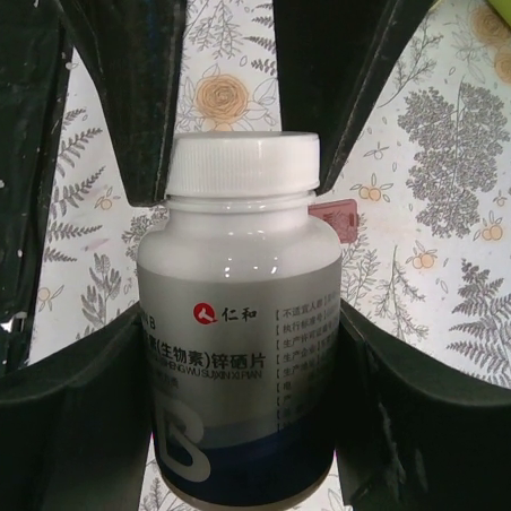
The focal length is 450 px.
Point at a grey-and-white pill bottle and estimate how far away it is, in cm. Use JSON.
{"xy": [239, 273], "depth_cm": 9.0}
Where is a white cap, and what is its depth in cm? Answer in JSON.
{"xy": [216, 165], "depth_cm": 9.0}
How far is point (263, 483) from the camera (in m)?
0.101
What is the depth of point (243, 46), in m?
0.343
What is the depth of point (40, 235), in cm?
30.3
